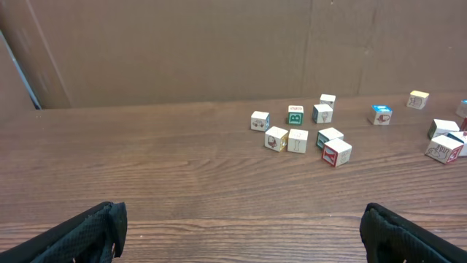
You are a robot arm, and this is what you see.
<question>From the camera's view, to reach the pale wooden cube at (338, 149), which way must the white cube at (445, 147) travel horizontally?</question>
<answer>left</answer>
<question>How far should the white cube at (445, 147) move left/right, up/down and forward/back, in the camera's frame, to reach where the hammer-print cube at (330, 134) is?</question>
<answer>left 15.7 centimeters, then up 1.9 centimeters, then forward 4.4 centimeters</answer>
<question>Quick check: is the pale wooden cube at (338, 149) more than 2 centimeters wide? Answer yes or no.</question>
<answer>yes</answer>
